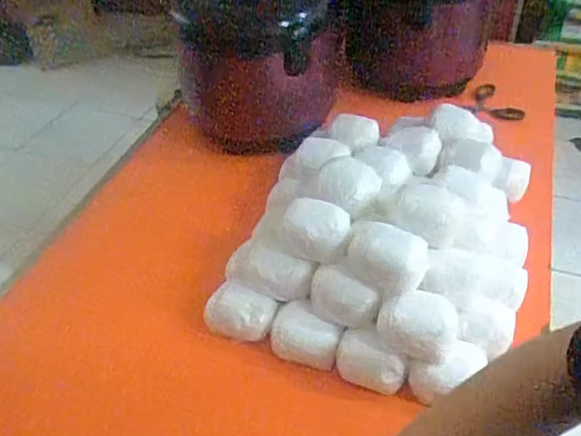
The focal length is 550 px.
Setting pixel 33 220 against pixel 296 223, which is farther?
pixel 33 220

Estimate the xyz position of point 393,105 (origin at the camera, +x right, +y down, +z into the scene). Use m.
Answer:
(0.140, -0.152, 0.745)

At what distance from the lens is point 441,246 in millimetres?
590

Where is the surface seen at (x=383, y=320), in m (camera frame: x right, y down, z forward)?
(0.095, 0.105, 0.562)

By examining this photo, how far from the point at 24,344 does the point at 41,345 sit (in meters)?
0.021

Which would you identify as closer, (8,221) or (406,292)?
(406,292)

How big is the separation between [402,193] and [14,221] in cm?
50.3

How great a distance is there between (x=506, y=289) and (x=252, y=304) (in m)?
0.278

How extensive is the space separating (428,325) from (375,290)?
6.3 centimetres

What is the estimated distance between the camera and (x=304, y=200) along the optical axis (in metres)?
0.604

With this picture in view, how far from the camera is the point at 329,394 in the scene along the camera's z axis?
0.596 meters

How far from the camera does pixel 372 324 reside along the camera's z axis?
566 millimetres

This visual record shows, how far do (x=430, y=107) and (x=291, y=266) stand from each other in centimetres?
30.4

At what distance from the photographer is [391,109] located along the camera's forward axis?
0.749 m

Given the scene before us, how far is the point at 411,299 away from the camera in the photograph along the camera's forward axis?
1.839 ft

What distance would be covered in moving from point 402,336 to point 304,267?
123mm

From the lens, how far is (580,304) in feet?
2.117

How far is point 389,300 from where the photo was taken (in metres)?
0.561

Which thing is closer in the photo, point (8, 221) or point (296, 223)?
point (296, 223)

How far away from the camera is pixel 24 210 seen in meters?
0.727

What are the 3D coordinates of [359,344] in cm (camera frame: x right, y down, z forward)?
(7.2, 13.2, 57.4)
